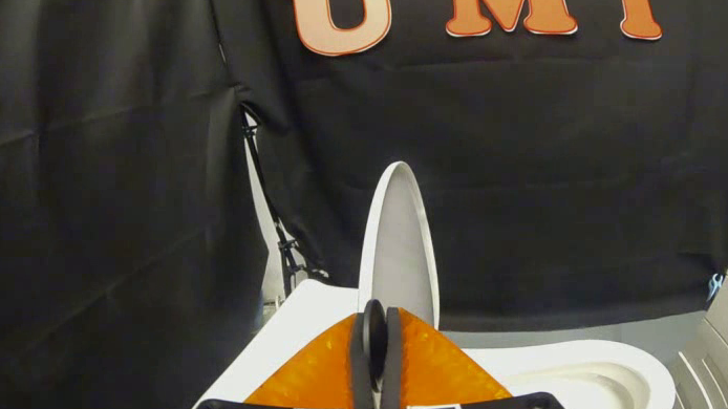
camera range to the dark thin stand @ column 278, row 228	62.9 in
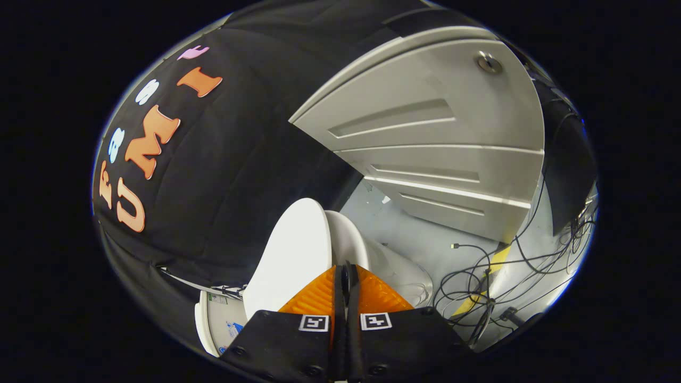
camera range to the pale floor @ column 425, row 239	30.1 in
